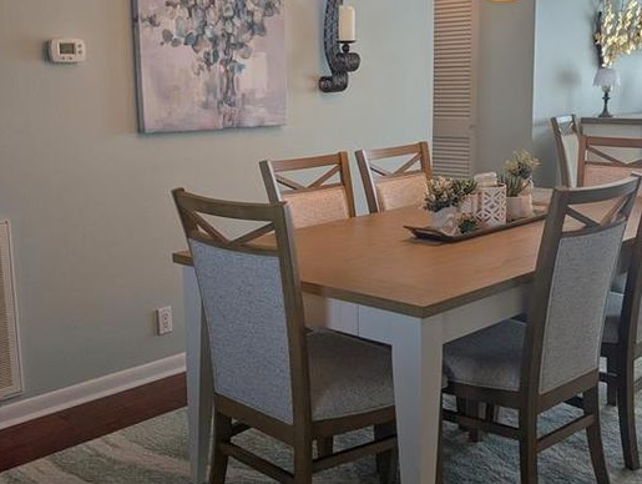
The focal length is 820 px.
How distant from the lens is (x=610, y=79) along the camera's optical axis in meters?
5.92

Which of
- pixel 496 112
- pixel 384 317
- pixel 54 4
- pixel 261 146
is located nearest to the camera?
pixel 384 317

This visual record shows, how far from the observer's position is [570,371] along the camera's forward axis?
2418mm

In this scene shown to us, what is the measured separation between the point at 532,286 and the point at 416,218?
919 mm

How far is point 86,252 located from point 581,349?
196cm

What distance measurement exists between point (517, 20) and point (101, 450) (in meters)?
4.07

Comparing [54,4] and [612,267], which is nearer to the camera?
[612,267]

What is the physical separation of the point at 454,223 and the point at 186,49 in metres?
1.49

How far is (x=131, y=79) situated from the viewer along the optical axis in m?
3.38

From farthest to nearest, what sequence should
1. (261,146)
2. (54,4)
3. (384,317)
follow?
(261,146), (54,4), (384,317)

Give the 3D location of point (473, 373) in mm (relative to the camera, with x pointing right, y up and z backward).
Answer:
(437, -379, -2385)

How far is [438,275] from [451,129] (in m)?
3.95

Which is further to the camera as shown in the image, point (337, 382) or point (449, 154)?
point (449, 154)

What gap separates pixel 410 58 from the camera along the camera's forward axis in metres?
4.73

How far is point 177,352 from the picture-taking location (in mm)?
3734

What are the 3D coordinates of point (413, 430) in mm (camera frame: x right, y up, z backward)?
(227, -465, -2037)

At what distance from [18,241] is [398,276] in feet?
5.34

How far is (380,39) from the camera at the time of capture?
178 inches

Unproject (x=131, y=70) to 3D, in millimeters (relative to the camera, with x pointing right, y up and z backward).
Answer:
(-782, 707, -3372)

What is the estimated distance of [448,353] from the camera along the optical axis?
2456mm

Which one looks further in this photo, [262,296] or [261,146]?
[261,146]

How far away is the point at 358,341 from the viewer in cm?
251

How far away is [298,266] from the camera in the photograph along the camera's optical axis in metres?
2.17
